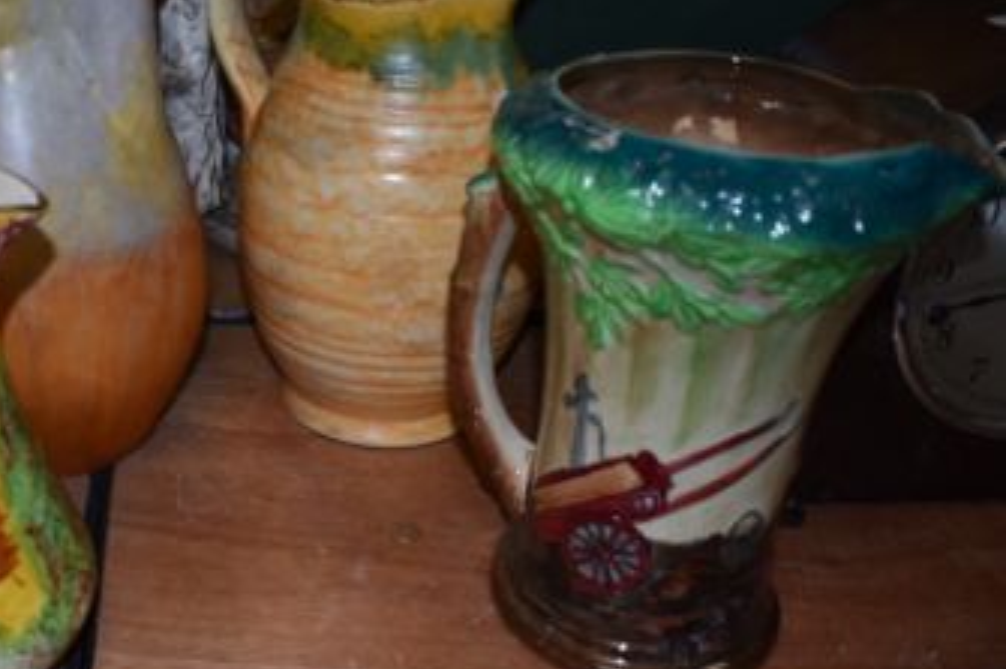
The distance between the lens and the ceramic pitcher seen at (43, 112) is 72.4 centimetres.
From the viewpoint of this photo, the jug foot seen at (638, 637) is 70.5 centimetres away.
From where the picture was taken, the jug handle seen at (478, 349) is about 72.4 centimetres away.
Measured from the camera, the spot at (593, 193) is 61.9 centimetres away.
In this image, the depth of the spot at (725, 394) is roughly 65.1 centimetres.
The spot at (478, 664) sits 72.0 centimetres from the camera.
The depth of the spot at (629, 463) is 67.3 centimetres.
